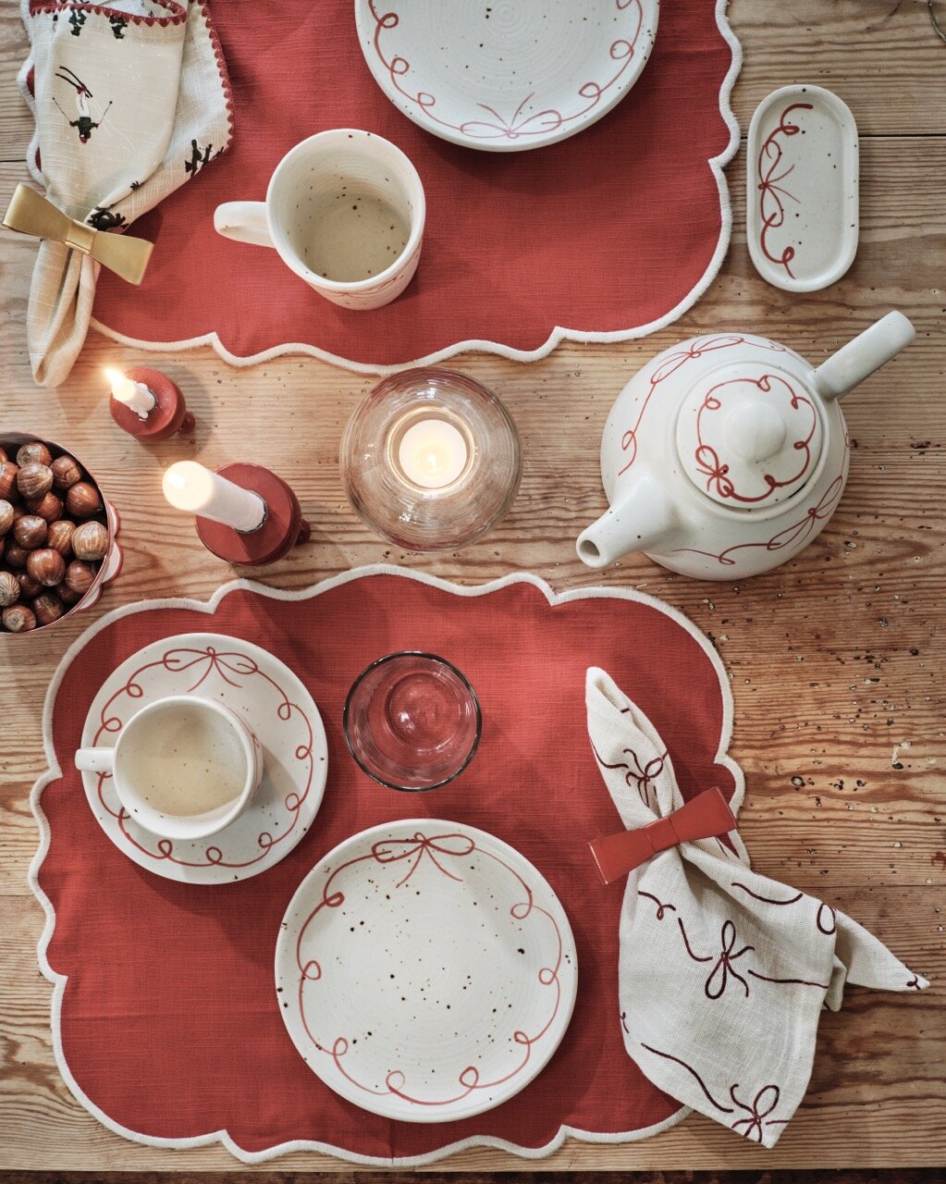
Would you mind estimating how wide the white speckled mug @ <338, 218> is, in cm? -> I'd say 13.0 cm.
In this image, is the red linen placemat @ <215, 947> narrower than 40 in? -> yes
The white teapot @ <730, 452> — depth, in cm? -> The camera is 67.3 cm from the white teapot @ <730, 452>.
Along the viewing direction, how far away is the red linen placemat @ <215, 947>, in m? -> Looks like 0.827 m.
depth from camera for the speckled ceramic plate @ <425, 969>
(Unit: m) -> The camera is 0.821 m from the speckled ceramic plate @ <425, 969>.
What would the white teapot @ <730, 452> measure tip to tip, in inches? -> It's about 9.0 in long.
